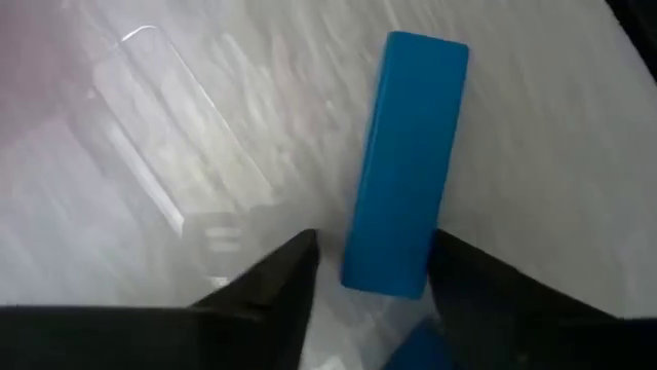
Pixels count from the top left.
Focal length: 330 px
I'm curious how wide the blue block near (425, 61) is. Around 24 mm, I'd say.
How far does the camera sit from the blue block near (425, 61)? Depth: 93 mm.
